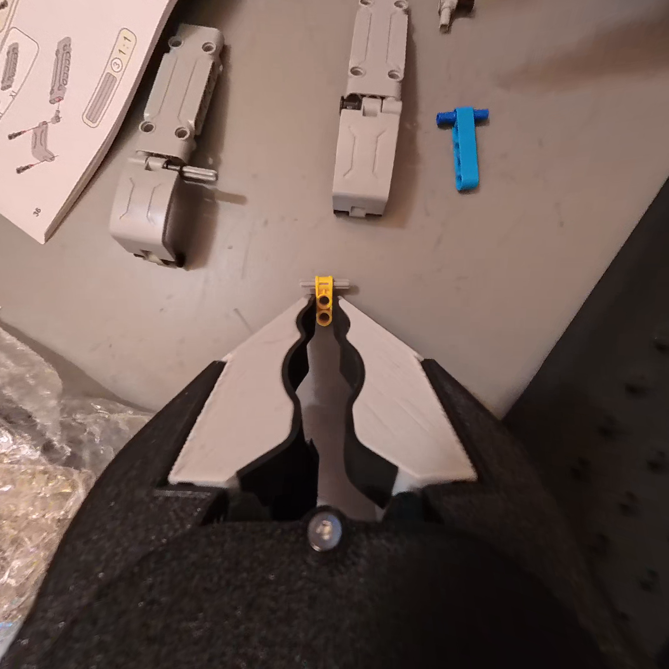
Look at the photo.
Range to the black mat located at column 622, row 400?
0.135 m.
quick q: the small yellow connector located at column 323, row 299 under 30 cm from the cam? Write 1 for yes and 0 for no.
1
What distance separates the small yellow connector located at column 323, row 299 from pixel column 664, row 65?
0.203 m.
